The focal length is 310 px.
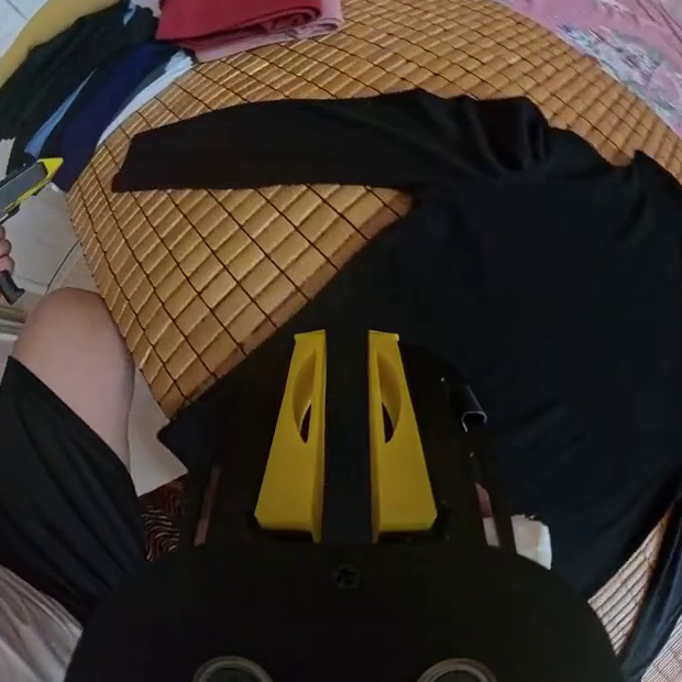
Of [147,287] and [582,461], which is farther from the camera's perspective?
[147,287]

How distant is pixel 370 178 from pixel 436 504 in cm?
30.9

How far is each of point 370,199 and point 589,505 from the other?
392 mm

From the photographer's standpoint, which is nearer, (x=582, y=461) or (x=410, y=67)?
(x=582, y=461)

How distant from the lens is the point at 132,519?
277 mm

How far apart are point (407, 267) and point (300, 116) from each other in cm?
23.8

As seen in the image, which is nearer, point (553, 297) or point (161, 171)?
point (553, 297)

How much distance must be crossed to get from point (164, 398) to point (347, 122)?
37.3 centimetres

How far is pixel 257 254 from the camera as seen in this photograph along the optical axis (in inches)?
11.83

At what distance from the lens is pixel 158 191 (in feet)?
1.100

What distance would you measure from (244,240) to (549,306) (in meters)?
0.314

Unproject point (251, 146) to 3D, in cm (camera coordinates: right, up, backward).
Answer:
(-10.9, 23.3, -31.8)

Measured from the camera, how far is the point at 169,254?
319mm

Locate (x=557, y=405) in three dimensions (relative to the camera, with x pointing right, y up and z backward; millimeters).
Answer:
(202, -61, -243)

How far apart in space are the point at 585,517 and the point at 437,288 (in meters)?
0.288

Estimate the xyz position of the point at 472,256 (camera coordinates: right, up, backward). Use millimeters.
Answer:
(123, 78, -265)

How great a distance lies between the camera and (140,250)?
0.328m

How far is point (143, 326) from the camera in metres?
0.314

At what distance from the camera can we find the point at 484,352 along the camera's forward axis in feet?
0.842

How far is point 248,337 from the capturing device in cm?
29.2

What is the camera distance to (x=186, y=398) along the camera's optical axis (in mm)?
295
